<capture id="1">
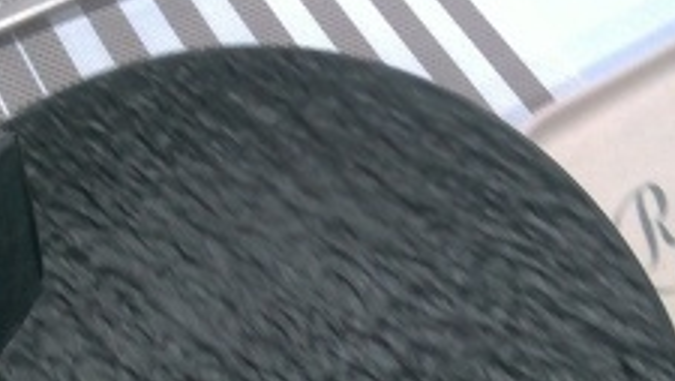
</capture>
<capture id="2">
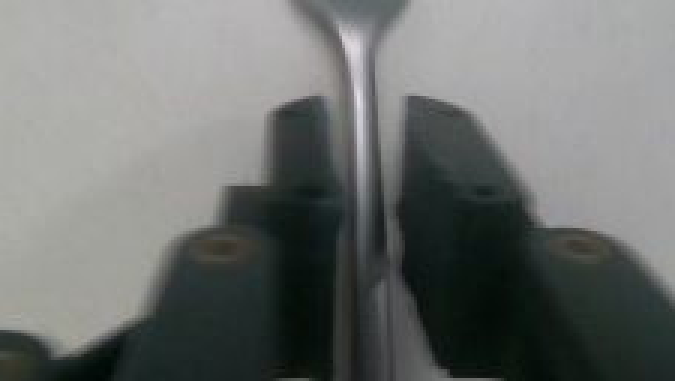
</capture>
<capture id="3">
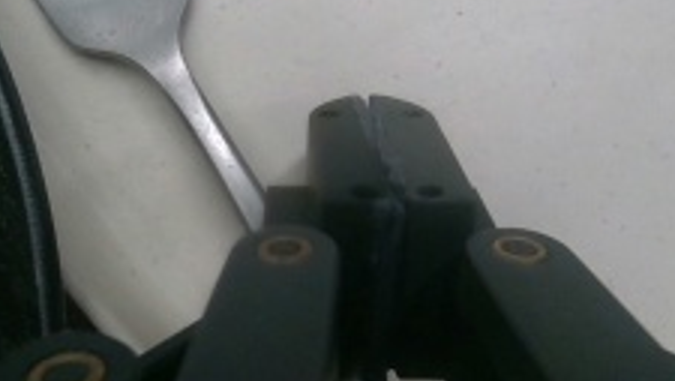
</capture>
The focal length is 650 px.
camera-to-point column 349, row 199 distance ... 8.0 centimeters
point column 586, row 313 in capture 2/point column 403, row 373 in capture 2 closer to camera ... point column 586, row 313 in capture 2
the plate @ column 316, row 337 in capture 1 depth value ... 16.9 centimeters
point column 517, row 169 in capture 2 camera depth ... 12.4 centimeters
